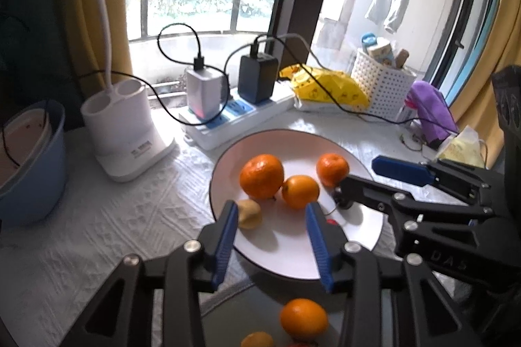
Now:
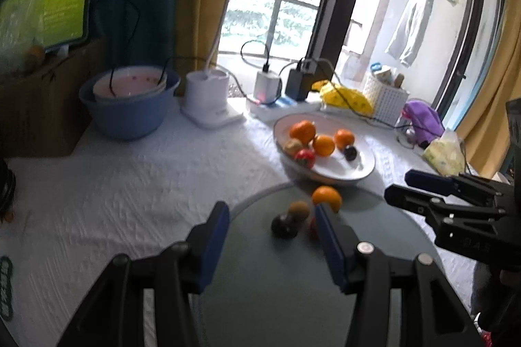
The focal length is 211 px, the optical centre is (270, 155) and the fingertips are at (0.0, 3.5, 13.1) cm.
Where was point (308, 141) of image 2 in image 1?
[275, 191]
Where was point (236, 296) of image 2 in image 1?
out of view
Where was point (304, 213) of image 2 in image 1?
out of view
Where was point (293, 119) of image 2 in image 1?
[249, 145]
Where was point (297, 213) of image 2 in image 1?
out of view
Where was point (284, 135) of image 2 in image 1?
[234, 181]
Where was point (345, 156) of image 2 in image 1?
[337, 204]
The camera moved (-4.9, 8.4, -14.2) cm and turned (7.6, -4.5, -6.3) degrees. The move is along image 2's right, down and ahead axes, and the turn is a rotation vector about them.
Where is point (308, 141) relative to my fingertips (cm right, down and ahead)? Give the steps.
Match in image 1: (275, 191)
Lens distortion: small
Without the rotation = (275, 191) rotated by (-7.6, 4.5, 6.3) degrees = (286, 222)
Shift in y = 222 - 141 = 81 px
Pixels from centre = 222 - 155 = 67 px
Depth = (focal length · move down - pixels from centre · move ahead) / shift = (211 · 8.4 - 67 · (-14.2)) / 81 = (1772.4 - (-951.4)) / 81 = 2723.8 / 81 = 33.6 cm
Right of the camera ≈ 6.3 cm
Down from the camera ≈ -2.2 cm
Offset = (right, down, depth) - fingertips = (6.3, -2.2, 33.6) - (0.0, 3.5, 13.1) = (6.3, -5.7, 20.5) cm
If I closed now, would that point be between the fingertips? no
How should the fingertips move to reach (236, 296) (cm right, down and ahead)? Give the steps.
Match in image 1: out of view, so can't triangulate
Depth ≈ 14.9 cm
Right of the camera ≈ -2.9 cm
Down from the camera ≈ 12.1 cm
Offset = (right, down, depth) - fingertips = (-2.9, 12.1, 14.9) - (0.0, 3.5, 13.1) = (-2.9, 8.6, 1.8) cm
If I closed now, would that point be between the fingertips? no
